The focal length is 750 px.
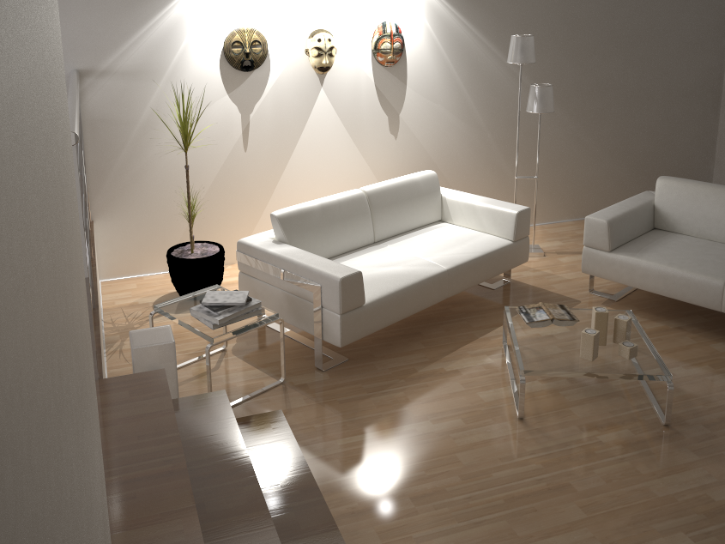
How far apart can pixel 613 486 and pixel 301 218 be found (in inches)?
86.1

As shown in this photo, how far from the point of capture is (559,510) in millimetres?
3147

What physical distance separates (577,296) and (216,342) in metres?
2.57

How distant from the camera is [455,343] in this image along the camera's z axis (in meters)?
4.47

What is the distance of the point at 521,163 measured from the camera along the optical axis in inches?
246

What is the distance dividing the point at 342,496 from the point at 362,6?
3.53m

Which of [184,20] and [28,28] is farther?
[184,20]

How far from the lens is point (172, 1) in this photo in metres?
4.85

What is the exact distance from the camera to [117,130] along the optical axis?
198 inches

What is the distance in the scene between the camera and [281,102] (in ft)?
17.6

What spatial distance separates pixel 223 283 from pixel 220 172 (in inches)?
31.4

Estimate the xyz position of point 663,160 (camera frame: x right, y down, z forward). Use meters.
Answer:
(2.72, -1.00, 6.75)

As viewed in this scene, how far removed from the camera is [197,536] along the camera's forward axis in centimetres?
234

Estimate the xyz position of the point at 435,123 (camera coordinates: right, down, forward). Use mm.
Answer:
(577, -1171, 5840)

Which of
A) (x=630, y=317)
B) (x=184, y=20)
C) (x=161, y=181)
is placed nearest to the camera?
(x=630, y=317)

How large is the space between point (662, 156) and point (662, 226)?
1.90 meters

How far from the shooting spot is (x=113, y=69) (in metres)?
4.88

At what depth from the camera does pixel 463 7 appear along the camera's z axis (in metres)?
5.58

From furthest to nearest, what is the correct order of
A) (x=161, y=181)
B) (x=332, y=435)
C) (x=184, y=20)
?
(x=161, y=181)
(x=184, y=20)
(x=332, y=435)

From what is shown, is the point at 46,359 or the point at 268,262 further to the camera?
the point at 268,262

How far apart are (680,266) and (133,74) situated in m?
3.70

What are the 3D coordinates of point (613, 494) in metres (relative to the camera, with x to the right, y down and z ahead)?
(1.02, 0.89, 3.23)

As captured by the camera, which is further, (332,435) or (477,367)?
(477,367)
